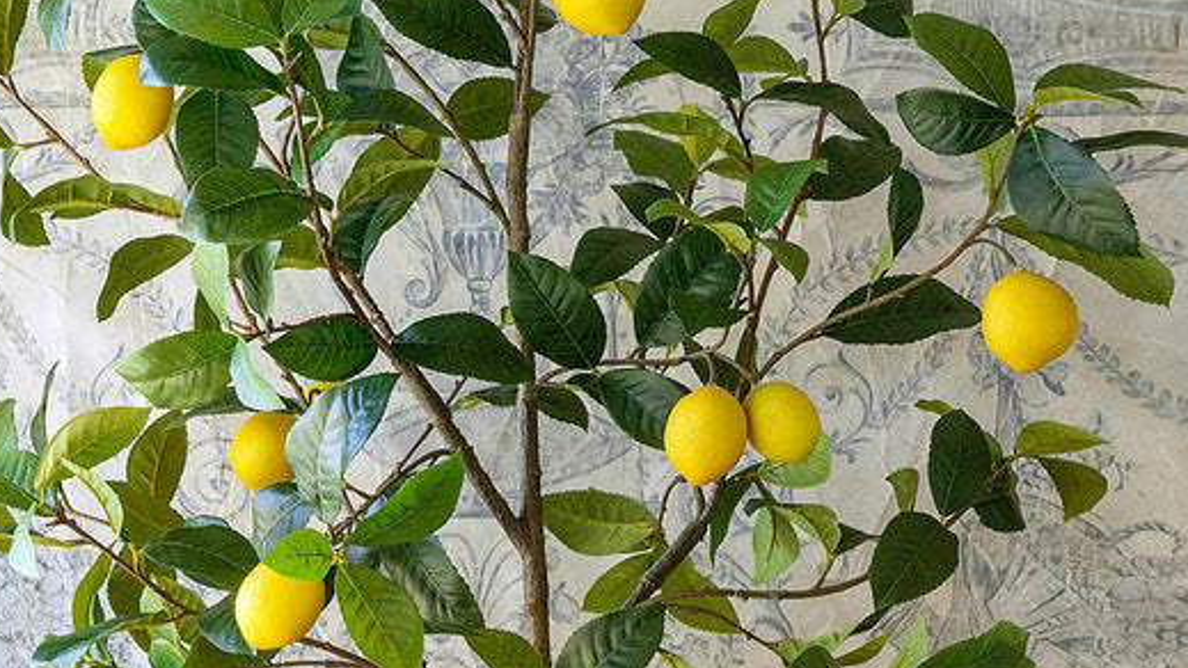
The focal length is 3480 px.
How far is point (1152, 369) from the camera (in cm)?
200.4
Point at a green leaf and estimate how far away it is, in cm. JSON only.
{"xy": [898, 314], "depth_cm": 171.7}
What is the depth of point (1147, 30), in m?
2.021
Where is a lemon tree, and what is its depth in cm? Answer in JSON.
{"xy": [596, 321], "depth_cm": 167.1}
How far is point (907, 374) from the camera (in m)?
2.005
